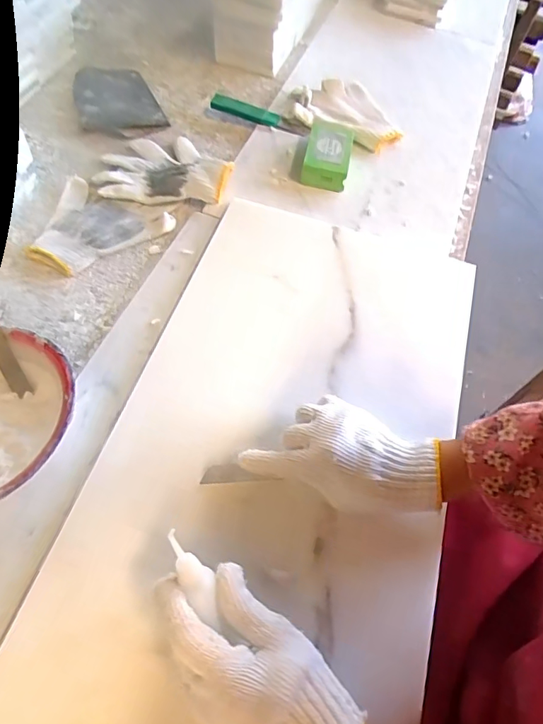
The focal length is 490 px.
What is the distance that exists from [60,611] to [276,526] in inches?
6.92

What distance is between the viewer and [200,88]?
2.539 ft

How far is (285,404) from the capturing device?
1.558ft

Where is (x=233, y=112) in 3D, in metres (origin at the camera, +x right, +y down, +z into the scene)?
(-0.056, -0.370, 0.725)

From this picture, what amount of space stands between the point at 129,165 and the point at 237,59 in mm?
307

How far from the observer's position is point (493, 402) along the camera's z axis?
1502 mm

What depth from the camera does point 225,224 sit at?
1.965ft

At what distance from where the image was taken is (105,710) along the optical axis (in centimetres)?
34.7

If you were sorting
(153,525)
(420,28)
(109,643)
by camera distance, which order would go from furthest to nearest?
1. (420,28)
2. (153,525)
3. (109,643)

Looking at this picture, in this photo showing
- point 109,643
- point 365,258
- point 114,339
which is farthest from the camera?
point 365,258

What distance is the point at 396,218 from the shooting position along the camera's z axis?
643mm

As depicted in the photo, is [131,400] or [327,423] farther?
[131,400]

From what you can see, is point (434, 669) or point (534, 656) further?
point (434, 669)

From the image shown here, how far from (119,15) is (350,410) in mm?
883

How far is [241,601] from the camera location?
0.332m

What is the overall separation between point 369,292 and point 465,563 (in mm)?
300

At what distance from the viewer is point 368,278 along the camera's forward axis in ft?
1.877

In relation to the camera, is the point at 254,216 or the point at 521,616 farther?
the point at 254,216

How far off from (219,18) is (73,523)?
2.486 ft

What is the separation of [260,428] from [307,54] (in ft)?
2.334

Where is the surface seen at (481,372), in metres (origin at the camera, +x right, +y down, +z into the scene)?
(0.663, 0.035, 1.550)

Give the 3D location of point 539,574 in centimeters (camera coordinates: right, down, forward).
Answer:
(23.5, 18.6, 43.0)

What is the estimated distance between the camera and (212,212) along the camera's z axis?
62.0 cm
